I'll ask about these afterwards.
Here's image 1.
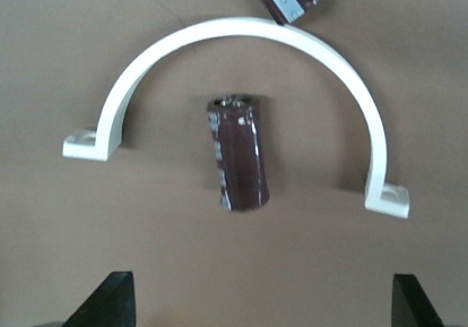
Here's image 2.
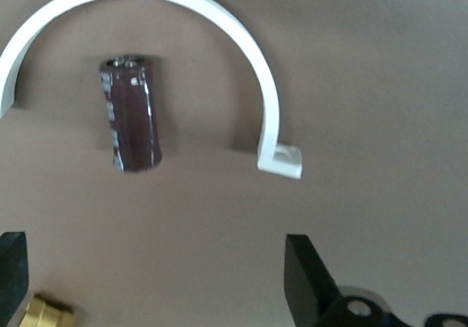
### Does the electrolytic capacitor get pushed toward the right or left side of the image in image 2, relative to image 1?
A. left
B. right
A

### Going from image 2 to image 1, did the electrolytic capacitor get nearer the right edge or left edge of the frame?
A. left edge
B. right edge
B

